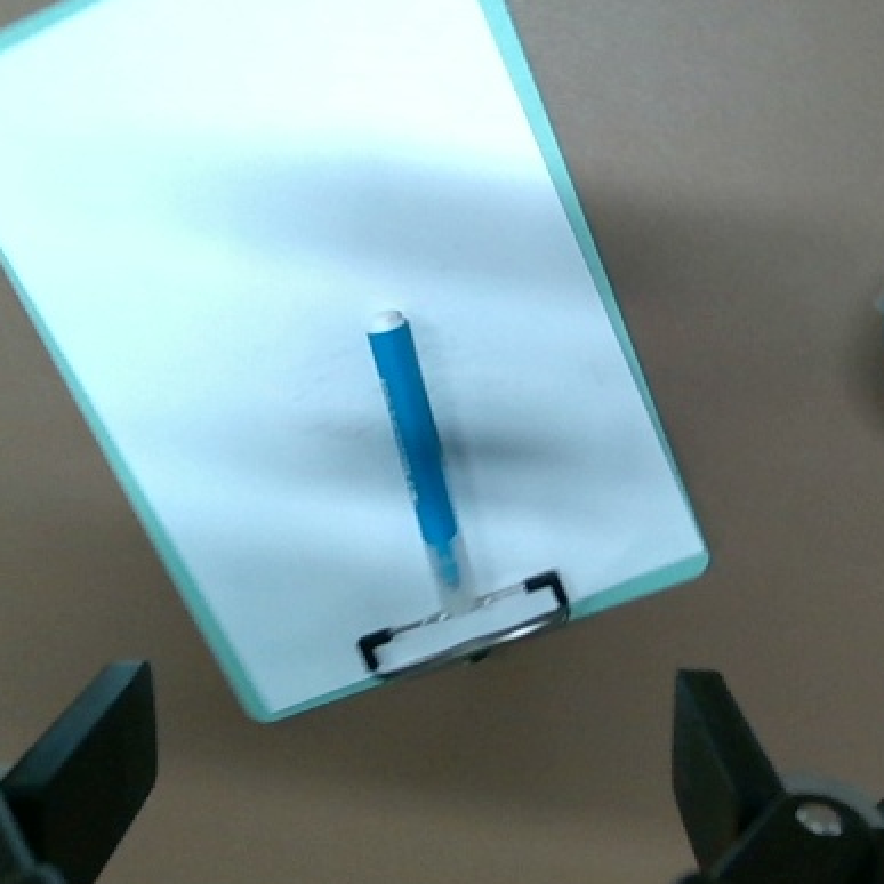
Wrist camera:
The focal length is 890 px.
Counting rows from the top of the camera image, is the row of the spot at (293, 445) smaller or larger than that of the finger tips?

The row number is smaller for the spot at (293, 445).

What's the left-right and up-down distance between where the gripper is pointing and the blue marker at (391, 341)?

For the TCP to aim directly at the blue marker, the required in-plane correction is 22 millimeters left and 49 millimeters up.

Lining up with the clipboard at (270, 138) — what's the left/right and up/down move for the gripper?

In the plane at right angles to the fingers, the tool must move to align with the clipboard by 68 millimeters left and 127 millimeters up.

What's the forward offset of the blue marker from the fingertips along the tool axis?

In the gripper's forward direction, the gap from the tips to the blue marker measures 188 millimeters.

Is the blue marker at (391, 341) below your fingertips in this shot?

No.

